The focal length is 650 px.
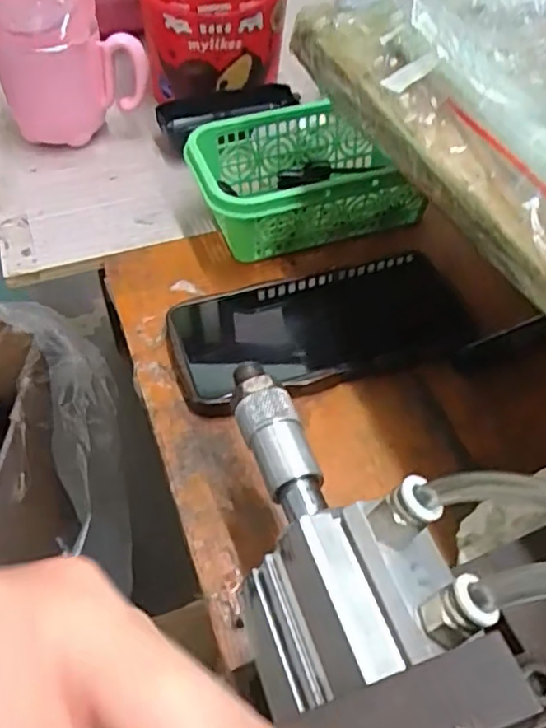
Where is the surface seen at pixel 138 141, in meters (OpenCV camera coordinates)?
(-0.109, -0.179, 0.516)

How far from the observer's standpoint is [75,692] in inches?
3.79

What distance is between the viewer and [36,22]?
43.7 cm

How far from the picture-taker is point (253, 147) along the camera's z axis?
0.439 m

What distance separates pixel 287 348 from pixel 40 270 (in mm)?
172

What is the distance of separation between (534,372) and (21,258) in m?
0.320

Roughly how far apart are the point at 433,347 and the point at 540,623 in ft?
0.537

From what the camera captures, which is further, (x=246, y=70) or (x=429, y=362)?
(x=246, y=70)

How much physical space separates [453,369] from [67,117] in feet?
1.143

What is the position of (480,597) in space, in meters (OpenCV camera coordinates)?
(0.055, 0.062, 0.177)

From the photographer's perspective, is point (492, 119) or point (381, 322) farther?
point (381, 322)

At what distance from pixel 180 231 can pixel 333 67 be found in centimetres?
16.8

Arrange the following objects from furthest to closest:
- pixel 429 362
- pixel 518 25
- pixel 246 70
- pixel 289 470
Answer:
1. pixel 246 70
2. pixel 429 362
3. pixel 518 25
4. pixel 289 470

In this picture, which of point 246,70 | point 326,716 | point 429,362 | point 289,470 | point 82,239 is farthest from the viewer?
point 246,70

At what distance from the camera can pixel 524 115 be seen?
0.806 feet

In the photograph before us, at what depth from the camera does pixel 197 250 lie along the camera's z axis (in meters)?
0.425

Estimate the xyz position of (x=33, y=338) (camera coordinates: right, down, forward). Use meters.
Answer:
(-0.272, -0.028, 0.715)

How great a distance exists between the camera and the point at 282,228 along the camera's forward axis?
39.9cm

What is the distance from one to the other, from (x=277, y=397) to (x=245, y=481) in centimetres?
7.3

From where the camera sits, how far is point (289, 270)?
402 millimetres

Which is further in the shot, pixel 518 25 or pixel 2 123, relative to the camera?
pixel 2 123

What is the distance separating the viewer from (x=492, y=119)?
253 millimetres

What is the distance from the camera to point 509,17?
0.996 ft
